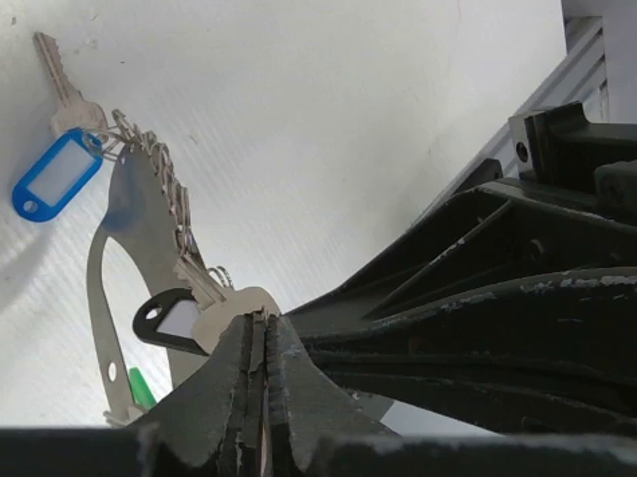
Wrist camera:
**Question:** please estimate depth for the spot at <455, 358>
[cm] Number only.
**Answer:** 13.3

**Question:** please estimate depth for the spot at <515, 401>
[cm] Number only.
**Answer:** 12.9

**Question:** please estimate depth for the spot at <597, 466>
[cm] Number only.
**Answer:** 3.3

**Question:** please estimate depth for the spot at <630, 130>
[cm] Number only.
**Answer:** 14.1

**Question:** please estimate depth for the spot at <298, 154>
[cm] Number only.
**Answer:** 36.4

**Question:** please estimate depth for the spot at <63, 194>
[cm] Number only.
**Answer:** 26.6

